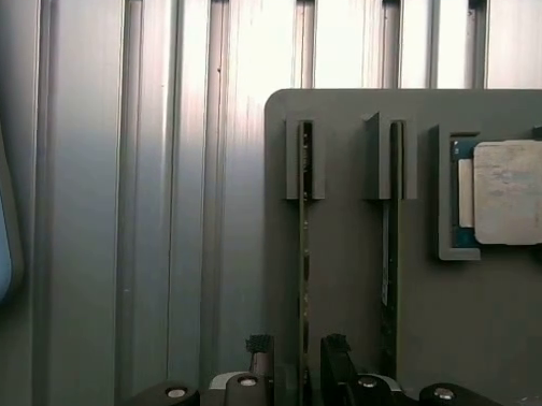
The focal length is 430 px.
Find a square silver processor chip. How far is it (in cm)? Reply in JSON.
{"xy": [518, 193], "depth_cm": 17.4}
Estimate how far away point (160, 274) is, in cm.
19.6
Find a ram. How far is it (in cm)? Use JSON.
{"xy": [303, 264], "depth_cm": 16.9}
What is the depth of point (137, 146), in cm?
19.7
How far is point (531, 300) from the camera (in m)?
0.187
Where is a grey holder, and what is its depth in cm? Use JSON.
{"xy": [344, 264], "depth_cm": 18.8}
